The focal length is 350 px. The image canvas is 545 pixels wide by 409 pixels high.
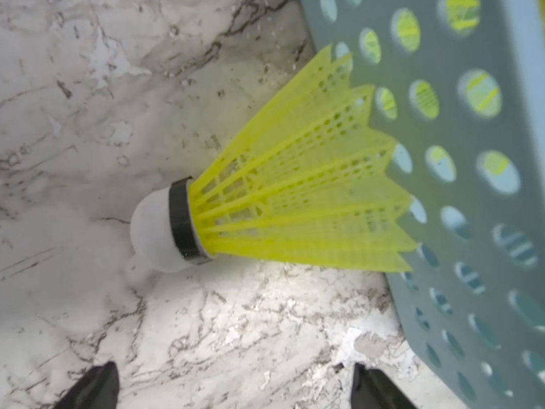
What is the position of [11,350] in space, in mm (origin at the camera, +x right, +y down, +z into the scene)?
(-93, 49, 117)

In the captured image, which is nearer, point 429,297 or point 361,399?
point 361,399

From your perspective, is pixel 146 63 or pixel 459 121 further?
pixel 146 63

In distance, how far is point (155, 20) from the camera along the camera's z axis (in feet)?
0.36

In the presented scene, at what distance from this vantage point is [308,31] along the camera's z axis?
0.415ft

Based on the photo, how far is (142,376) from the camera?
13.3cm

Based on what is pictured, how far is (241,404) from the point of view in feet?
0.48

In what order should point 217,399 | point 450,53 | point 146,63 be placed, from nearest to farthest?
point 450,53 < point 146,63 < point 217,399

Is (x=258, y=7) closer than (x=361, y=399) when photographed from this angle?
No

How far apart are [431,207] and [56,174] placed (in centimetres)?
11.6

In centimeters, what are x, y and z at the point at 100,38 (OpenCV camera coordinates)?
(-5.7, -5.2, 10.7)

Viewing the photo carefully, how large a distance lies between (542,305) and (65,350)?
0.14 metres

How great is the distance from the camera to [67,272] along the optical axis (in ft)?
0.39

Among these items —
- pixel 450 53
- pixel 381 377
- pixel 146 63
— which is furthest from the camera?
pixel 146 63

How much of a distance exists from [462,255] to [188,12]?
106 millimetres

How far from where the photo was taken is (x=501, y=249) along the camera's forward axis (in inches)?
3.05

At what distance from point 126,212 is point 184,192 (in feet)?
0.10

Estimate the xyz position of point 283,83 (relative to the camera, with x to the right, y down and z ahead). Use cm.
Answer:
(0.3, -4.2, 12.8)

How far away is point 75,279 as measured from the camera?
0.12 metres

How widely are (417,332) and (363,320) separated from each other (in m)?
0.02

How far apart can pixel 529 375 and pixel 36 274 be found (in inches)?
5.63

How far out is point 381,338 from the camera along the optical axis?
162mm

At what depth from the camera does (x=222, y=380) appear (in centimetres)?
14.3
